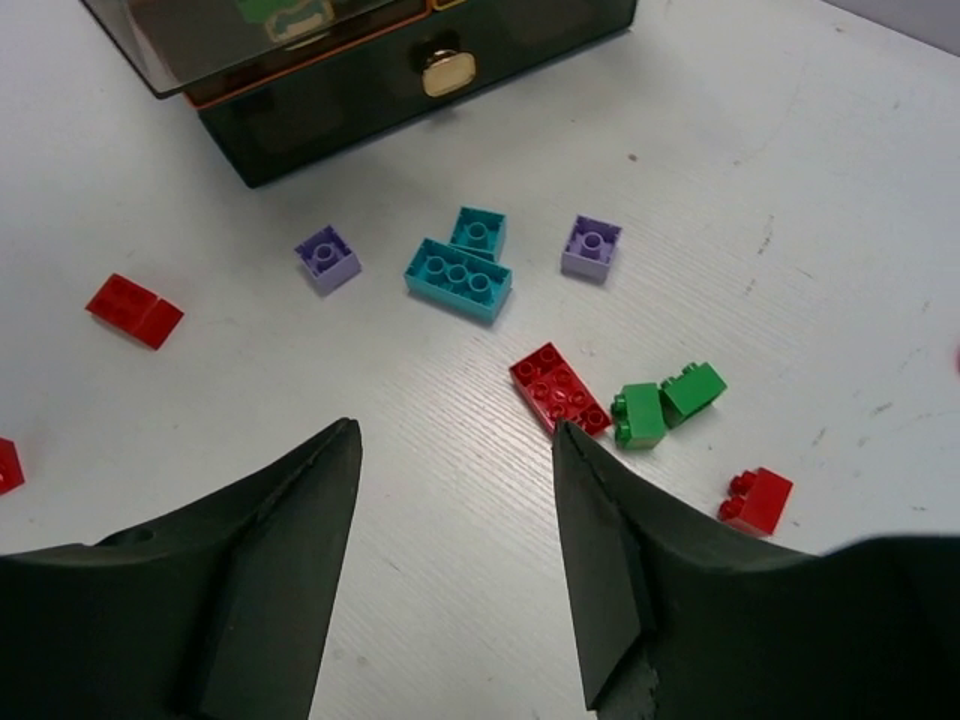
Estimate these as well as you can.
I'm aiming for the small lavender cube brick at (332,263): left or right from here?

left

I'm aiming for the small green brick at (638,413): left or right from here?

right

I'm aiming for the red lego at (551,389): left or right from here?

right

